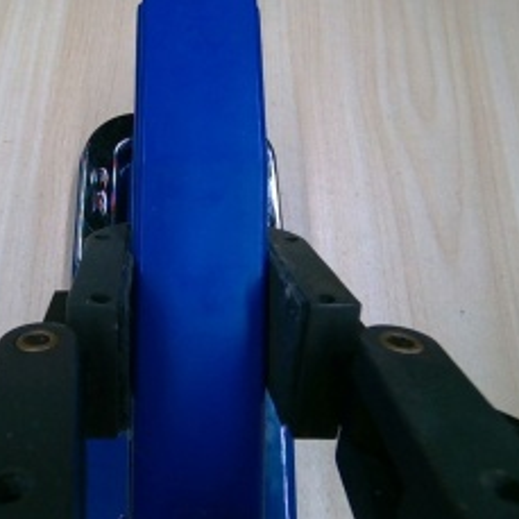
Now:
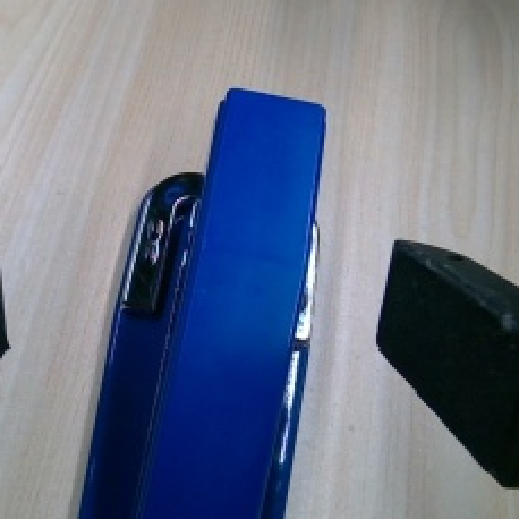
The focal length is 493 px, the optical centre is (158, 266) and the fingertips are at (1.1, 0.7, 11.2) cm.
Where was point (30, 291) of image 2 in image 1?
out of view
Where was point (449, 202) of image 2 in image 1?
[409, 88]
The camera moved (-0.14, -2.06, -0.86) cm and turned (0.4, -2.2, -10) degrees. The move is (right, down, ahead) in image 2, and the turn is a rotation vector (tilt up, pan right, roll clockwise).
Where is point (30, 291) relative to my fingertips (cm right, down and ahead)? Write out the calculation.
Same point in image 1: out of view, so can't triangulate
Depth by eye: about 15.2 cm
Right of the camera = (x - centre x) * depth / focal length = (30 - 158) * 15.2 / 493 = -3.9 cm
Down from the camera = (y - centre y) * depth / focal length = (291 - 266) * 15.2 / 493 = 0.8 cm
Offset = (right, down, depth) - fingertips = (-3.9, 0.8, 15.2) - (1.1, 0.7, 11.2) = (-5.0, 0.1, 4.0) cm
Is that point where the fingertips would close? no
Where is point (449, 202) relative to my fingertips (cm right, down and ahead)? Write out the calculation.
Same point in image 1: (409, 88)
Lens distortion: small
With the camera's turn undone = (409, 88) rotated by (-0.4, 2.2, 10) degrees = (460, 137)
Disparity in y = 137 - 202 = -65 px
Pixels from centre = 137 - 266 = -129 px
Depth = (focal length * move down - pixels from centre * move ahead) / disparity = (493 * (-2.06) - (-129) * (-0.86)) / (-65) = (-1015.58 - 110.94) / (-65) = -1126.52 / (-65) = 17.3 cm
Right of the camera = (x - centre x) * depth / focal length = (449 - 158) * 17.3 / 493 = 10.2 cm
Down from the camera = (y - centre y) * depth / focal length = (202 - 266) * 17.3 / 493 = -2.2 cm
Offset = (right, down, depth) - fingertips = (10.2, -2.2, 17.3) - (1.1, 0.7, 11.2) = (9.1, -2.9, 6.1) cm
Is that point where the fingertips would close? no
